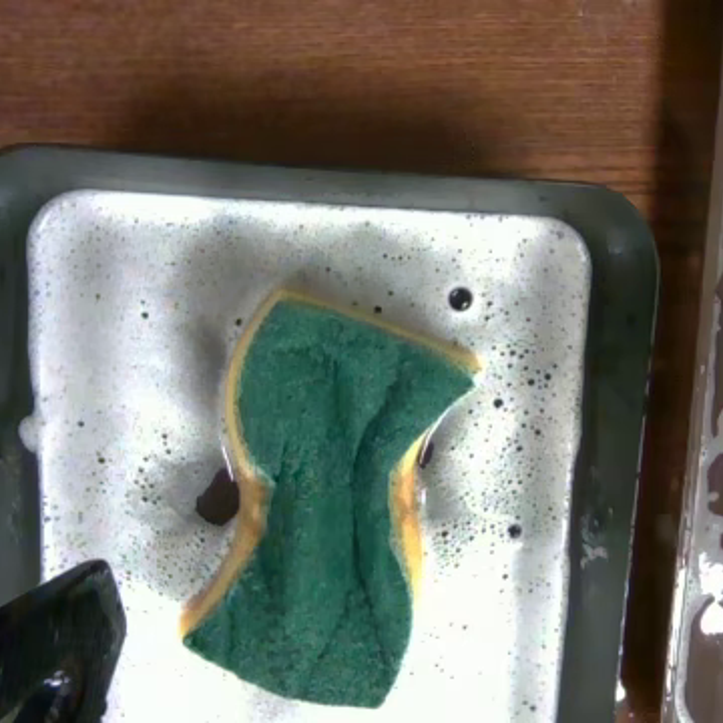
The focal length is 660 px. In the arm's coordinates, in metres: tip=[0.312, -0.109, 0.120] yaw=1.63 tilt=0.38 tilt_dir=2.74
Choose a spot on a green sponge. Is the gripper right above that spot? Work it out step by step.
Green sponge: at (346, 384)
Where the gripper would land: (389, 440)
Gap right in the picture ≈ -0.012 m
Gap up in the picture ≈ 0.016 m
Picture right, in the arm's axes = (cos(yaw), sin(yaw)) = (cos(1.63), sin(1.63)) = (-0.059, 0.998)
Picture up, in the arm's axes = (-sin(yaw), cos(yaw)) = (-0.998, -0.059)
Move = gap right × picture right + gap up × picture up = -0.012 × (-0.059, 0.998) + 0.016 × (-0.998, -0.059) = (-0.015, -0.013) m
New position = tip + move = (0.312, -0.109) + (-0.015, -0.013) = (0.297, -0.122) m
Distance to move = √((-0.015)² + (-0.013)²) = 0.01985 m
Lined up (within 0.02 m)? 0.01985 < 0.02, so yes
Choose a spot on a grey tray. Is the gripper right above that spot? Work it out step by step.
Grey tray: at (7, 187)
Where the gripper would land: (389, 440)
Gap right in the picture ≈ -0.099 m
Gap up in the picture ≈ 0.069 m
Picture right, in the arm's axes = (cos(yaw), sin(yaw)) = (cos(1.63), sin(1.63)) = (-0.059, 0.998)
Picture up, in the arm's axes = (-sin(yaw), cos(yaw)) = (-0.998, -0.059)
Move = gap right × picture right + gap up × picture up = -0.099 × (-0.059, 0.998) + 0.069 × (-0.998, -0.059) = (-0.063, -0.103) m
New position = tip + move = (0.312, -0.109) + (-0.063, -0.103) = (0.249, -0.212) m
Distance to move = √((-0.063)² + (-0.103)²) = 0.121 m
Lined up (within 0.02 m)? 0.121 ≥ 0.02, so no
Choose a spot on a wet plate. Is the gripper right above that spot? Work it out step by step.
Wet plate: at (153, 268)
Where the gripper would land: (389, 440)
Gap right in the picture ≈ -0.069 m
Gap up in the picture ≈ 0.049 m
Picture right, in the arm's axes = (cos(yaw), sin(yaw)) = (cos(1.63), sin(1.63)) = (-0.059, 0.998)
Picture up, in the arm's axes = (-sin(yaw), cos(yaw)) = (-0.998, -0.059)
Move = gap right × picture right + gap up × picture up = -0.069 × (-0.059, 0.998) + 0.049 × (-0.998, -0.059) = (-0.045, -0.072) m
New position = tip + move = (0.312, -0.109) + (-0.045, -0.072) = (0.267, -0.181) m
Distance to move = √((-0.045)² + (-0.072)²) = 0.085 m
Lined up (within 0.02 m)? 0.085 ≥ 0.02, so no
